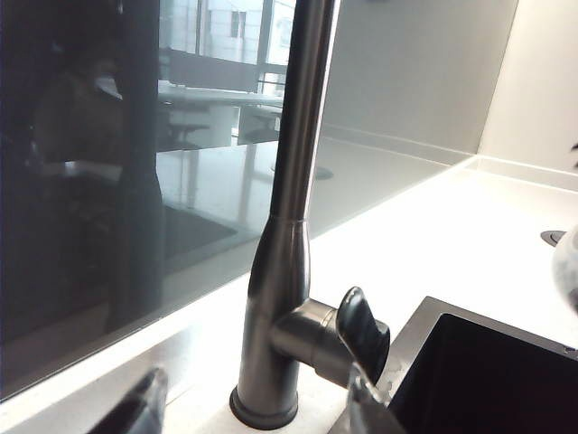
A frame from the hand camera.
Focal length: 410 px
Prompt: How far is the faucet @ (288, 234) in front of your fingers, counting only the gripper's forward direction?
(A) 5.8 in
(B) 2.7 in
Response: (A) 5.8 in

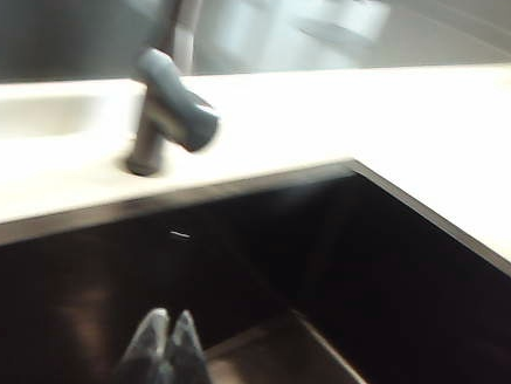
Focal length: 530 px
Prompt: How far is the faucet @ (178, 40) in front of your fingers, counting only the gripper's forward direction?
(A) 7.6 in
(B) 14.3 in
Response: (B) 14.3 in

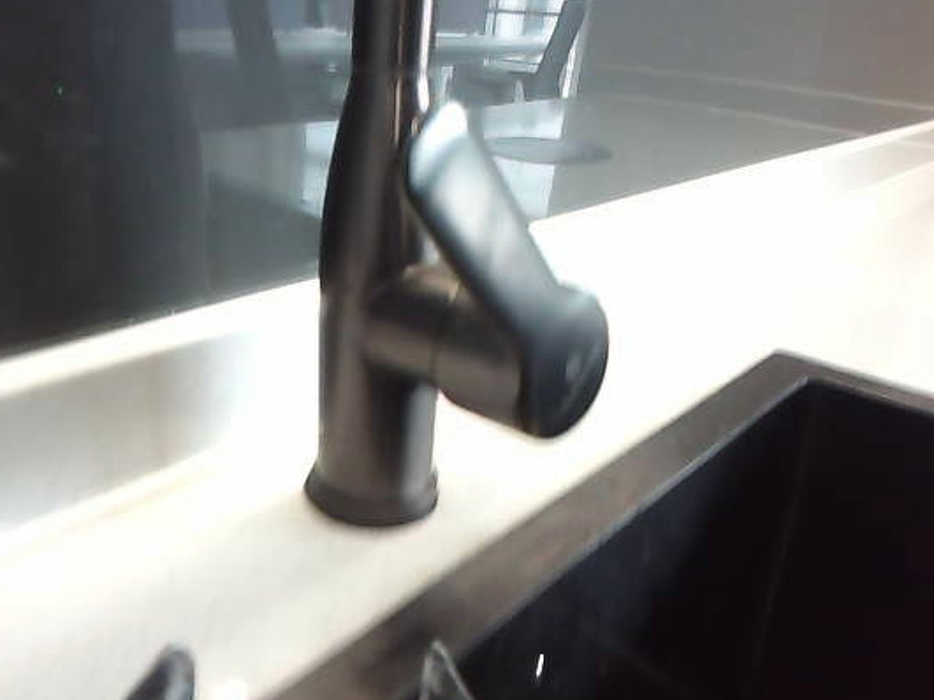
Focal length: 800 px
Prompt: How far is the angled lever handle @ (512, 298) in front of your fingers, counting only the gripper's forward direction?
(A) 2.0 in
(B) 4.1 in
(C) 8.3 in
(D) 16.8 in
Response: (B) 4.1 in

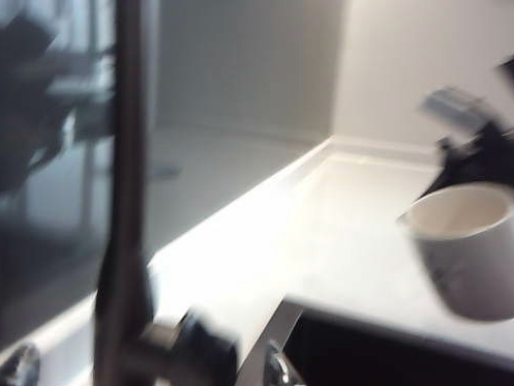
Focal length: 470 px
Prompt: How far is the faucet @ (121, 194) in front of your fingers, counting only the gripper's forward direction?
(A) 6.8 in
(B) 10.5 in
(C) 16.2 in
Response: (A) 6.8 in

